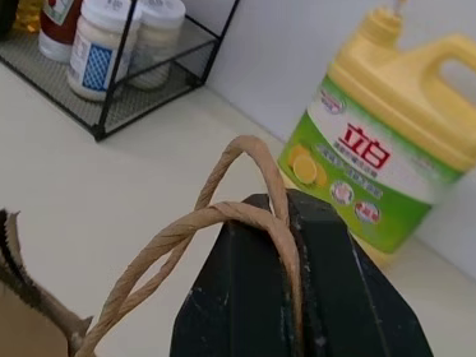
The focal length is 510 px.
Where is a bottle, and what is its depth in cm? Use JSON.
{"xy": [387, 134], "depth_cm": 41.8}
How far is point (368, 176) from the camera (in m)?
0.440
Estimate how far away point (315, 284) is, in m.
0.065
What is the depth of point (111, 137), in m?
0.508
